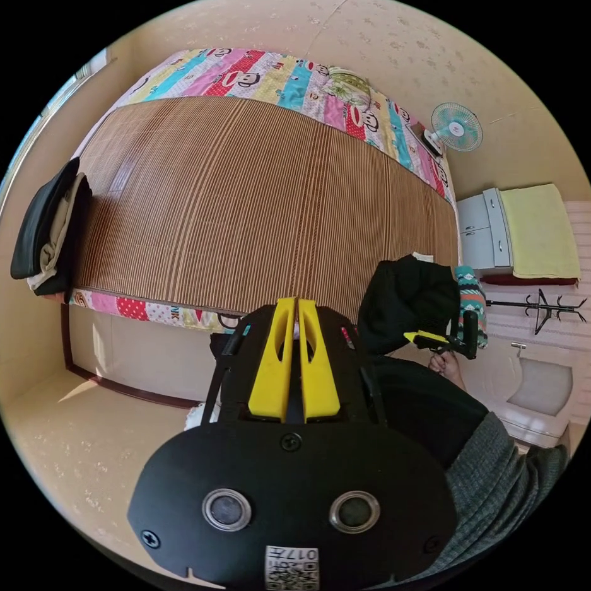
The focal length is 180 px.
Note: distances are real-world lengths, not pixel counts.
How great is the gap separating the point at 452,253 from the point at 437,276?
35.6 cm

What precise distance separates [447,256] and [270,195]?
83.3 centimetres

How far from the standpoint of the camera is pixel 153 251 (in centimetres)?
34.0

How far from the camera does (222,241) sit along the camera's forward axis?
39.0 centimetres

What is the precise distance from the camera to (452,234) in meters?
0.680

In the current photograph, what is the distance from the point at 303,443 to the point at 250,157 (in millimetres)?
578

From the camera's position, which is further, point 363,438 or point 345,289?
point 345,289

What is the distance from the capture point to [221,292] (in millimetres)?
388

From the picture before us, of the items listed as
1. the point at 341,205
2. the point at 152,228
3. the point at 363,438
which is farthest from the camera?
the point at 341,205

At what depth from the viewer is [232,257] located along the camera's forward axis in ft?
1.299

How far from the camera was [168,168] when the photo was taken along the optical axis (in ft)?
1.106

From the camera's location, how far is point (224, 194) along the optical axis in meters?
0.389

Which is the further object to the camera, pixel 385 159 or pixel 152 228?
pixel 385 159

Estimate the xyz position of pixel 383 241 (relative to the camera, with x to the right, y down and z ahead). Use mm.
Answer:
(290, -183, 533)

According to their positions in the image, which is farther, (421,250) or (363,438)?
(421,250)

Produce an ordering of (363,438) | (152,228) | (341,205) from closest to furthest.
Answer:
1. (363,438)
2. (152,228)
3. (341,205)

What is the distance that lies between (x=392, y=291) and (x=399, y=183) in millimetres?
498

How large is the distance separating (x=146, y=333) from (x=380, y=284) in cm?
111.3

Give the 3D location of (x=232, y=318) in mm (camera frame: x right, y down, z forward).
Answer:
(-146, 51, 393)

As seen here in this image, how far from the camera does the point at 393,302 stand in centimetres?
43.4

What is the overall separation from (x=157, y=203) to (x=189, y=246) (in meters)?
0.163

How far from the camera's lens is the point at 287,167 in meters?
0.438

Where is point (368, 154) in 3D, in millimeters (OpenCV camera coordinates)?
(275, -548, 527)
